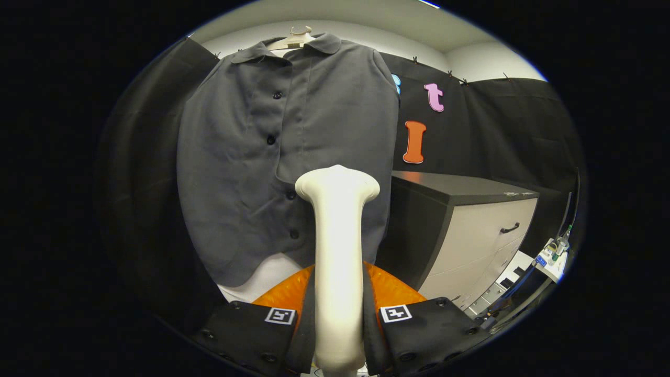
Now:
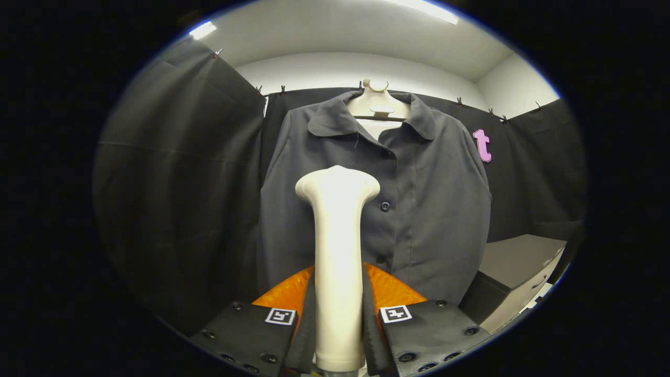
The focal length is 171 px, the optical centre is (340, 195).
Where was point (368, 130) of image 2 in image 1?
[276, 54]
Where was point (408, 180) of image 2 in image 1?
[301, 77]
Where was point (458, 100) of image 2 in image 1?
[414, 59]
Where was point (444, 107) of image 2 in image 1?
[396, 62]
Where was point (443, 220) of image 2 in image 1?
[336, 108]
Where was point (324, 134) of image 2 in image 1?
[240, 61]
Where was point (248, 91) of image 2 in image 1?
[206, 57]
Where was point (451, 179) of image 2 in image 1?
[348, 78]
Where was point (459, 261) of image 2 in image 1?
[362, 151]
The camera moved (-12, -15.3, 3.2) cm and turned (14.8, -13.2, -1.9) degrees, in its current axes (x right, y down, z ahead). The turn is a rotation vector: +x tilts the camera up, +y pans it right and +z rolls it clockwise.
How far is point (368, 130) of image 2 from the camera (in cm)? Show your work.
Match in image 1: (276, 54)
Lens distortion: too large to triangulate
Depth ≈ 30.4 cm
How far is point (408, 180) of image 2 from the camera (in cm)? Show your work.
Match in image 1: (301, 77)
Lens distortion: too large to triangulate
Depth ≈ 28.2 cm
